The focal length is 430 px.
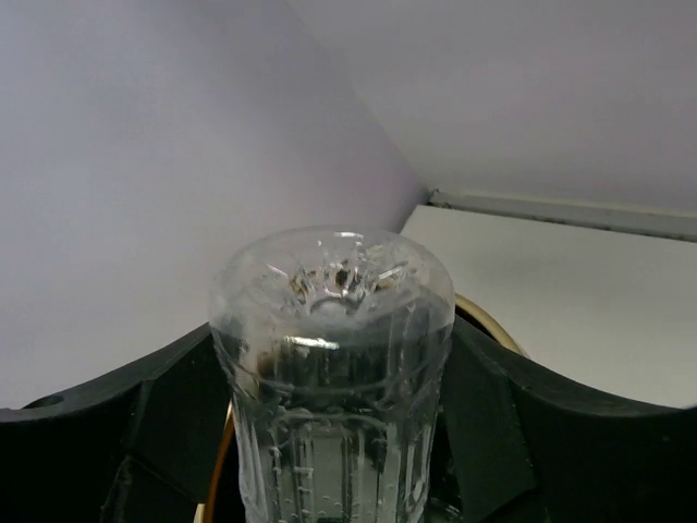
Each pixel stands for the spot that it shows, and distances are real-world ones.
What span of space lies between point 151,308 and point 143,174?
15.0 cm

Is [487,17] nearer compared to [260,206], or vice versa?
[487,17]

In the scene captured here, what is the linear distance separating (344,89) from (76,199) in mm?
349

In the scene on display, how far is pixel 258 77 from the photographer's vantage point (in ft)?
1.68

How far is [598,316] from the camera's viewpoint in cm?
44.5

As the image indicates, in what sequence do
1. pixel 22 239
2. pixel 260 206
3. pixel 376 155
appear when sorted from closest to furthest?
pixel 22 239 < pixel 260 206 < pixel 376 155

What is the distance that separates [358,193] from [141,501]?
1.915 feet

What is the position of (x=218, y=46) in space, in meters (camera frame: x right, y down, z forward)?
(-0.148, -0.244, 0.478)

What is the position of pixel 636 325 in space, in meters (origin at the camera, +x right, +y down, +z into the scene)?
(0.281, 0.059, 0.419)

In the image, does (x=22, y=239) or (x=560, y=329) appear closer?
(x=22, y=239)

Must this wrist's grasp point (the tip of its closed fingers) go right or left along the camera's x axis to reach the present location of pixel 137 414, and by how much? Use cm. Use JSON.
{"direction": "left", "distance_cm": 3.5}

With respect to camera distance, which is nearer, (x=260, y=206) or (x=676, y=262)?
(x=676, y=262)

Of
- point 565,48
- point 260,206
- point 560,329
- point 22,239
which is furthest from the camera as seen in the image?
point 260,206

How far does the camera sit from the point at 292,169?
0.57 m

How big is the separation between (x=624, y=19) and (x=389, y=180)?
1.304ft

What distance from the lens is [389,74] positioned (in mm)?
500

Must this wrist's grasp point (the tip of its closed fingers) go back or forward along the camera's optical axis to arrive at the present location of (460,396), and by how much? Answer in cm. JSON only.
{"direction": "back", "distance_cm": 3.1}

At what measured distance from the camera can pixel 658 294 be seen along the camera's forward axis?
0.42 metres

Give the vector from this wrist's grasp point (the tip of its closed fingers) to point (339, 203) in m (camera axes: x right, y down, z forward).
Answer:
(-0.011, -0.108, 0.475)

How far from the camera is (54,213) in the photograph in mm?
414

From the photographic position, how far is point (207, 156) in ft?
1.62

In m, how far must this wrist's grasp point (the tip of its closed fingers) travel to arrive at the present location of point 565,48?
0.33

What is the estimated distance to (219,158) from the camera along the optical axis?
1.656 feet

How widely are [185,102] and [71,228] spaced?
0.18 metres

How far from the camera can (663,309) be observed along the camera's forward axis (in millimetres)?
411

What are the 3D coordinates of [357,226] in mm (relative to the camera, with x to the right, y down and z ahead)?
(11, -58, 654)

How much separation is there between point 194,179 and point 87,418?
18.27 inches
